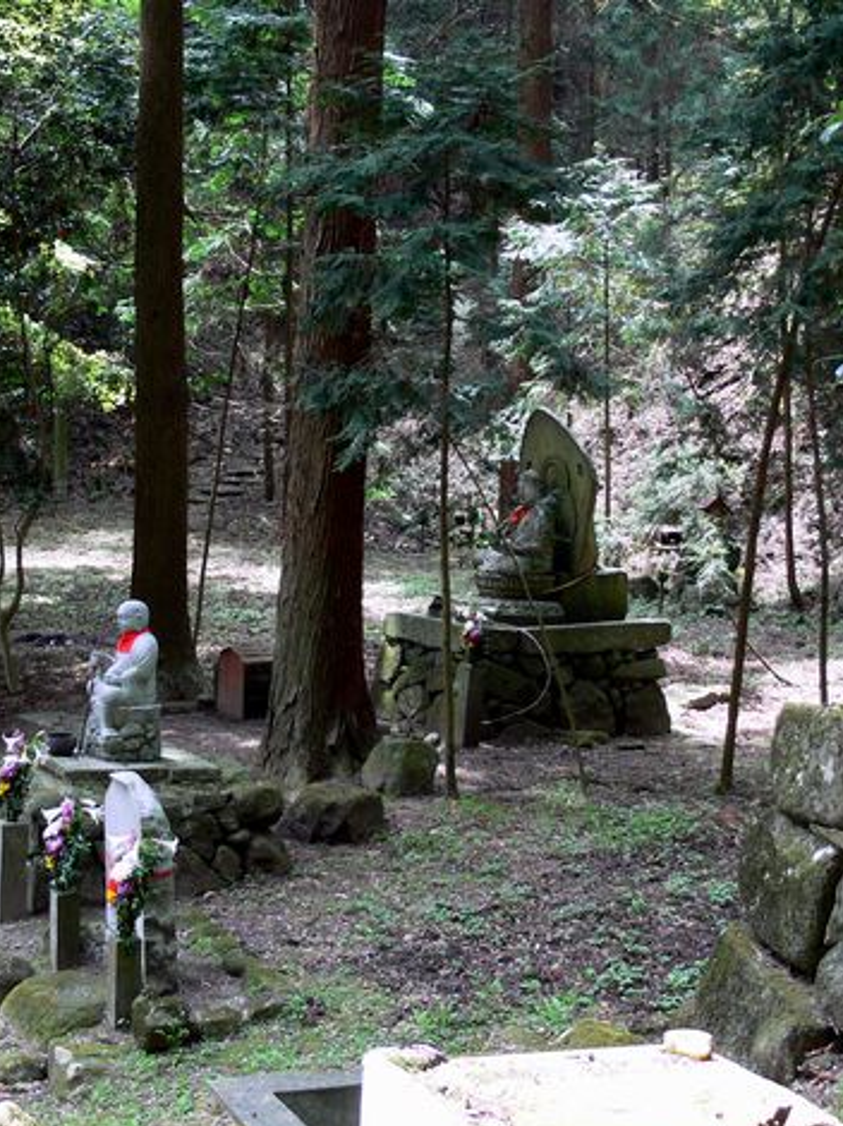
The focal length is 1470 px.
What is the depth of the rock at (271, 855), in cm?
878.1
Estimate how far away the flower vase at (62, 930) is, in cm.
737.1
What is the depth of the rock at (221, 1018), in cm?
651.6
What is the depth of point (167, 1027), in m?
6.387
